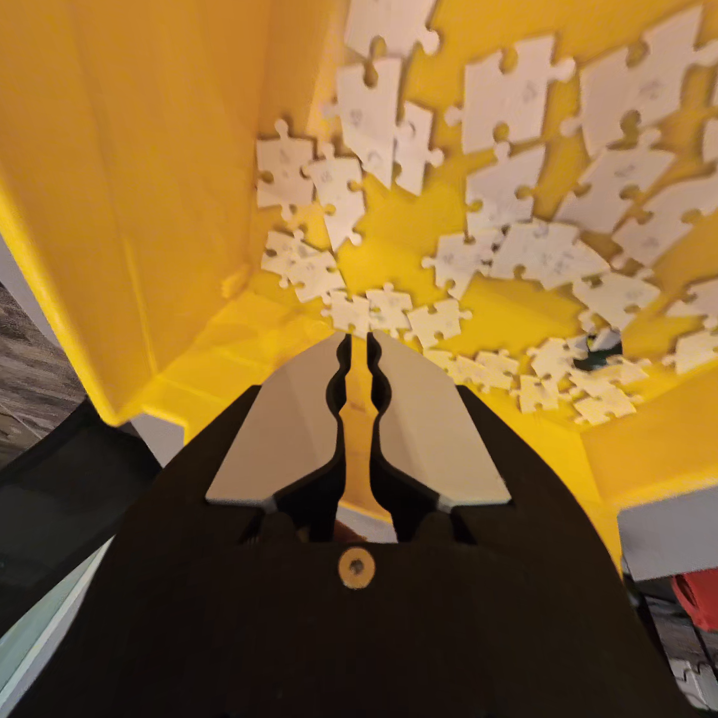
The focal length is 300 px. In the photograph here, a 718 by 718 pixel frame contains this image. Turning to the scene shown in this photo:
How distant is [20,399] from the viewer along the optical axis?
214.5 centimetres

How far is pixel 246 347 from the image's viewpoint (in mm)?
170

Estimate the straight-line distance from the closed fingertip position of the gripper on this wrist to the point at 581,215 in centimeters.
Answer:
10.7

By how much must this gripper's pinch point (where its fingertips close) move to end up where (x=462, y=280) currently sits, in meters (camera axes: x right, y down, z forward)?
(0.054, -0.031, 0.014)

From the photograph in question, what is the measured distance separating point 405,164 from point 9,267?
29.9cm

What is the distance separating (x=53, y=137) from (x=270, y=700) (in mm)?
107

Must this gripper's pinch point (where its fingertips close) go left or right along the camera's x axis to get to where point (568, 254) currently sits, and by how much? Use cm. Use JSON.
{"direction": "right", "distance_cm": 9.4}

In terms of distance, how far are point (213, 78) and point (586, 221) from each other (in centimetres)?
14.9

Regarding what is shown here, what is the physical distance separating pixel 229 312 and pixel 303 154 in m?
0.094

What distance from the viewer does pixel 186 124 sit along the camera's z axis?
0.305 ft

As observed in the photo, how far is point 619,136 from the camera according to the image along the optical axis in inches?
4.24

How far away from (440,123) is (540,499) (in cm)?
13.2

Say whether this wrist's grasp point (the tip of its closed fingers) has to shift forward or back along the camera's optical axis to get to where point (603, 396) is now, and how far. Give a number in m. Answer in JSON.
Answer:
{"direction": "forward", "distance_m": 0.049}

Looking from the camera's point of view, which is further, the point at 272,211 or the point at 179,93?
the point at 272,211

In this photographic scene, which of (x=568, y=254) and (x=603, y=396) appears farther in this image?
(x=603, y=396)

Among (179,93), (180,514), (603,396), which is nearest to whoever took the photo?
(180,514)

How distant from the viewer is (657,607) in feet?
7.766

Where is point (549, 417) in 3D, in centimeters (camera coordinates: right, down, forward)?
(13.8, 4.2, 21.7)

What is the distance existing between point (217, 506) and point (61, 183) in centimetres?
8.1

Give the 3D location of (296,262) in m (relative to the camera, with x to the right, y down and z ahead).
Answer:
(-0.034, -0.052, 0.164)

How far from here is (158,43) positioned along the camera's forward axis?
7.4 cm

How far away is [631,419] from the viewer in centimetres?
19.6

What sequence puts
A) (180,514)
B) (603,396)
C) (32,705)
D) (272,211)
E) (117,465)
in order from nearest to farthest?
(32,705)
(180,514)
(272,211)
(603,396)
(117,465)

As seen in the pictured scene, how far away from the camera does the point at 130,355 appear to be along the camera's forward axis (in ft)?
0.391

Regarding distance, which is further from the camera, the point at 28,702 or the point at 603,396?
the point at 603,396

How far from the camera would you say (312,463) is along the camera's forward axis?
0.070 meters

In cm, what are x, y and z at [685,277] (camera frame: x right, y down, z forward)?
(14.8, -3.7, 13.6)
